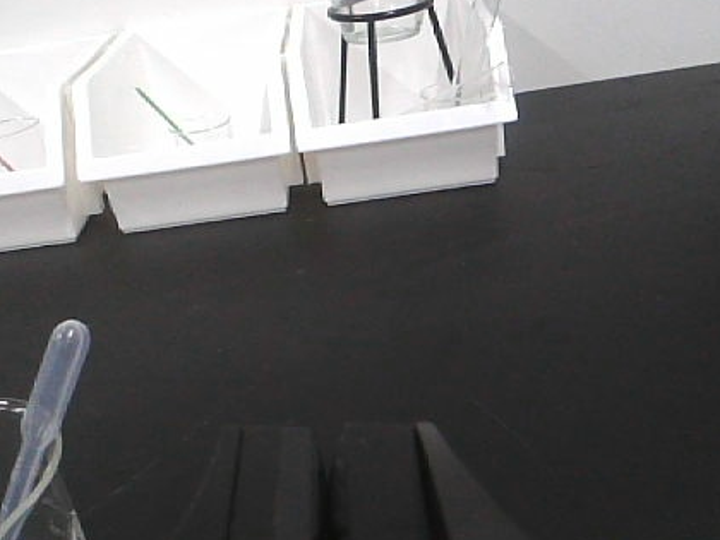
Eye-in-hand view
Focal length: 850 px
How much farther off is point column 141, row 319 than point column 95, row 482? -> about 123 millimeters
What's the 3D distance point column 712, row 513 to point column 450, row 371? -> about 135 millimeters
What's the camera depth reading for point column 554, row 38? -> about 763 millimeters
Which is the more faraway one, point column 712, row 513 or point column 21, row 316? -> point column 21, row 316
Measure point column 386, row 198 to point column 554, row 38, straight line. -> about 268 millimeters
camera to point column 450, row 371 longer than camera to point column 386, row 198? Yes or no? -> no
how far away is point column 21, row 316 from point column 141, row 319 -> about 85 millimeters
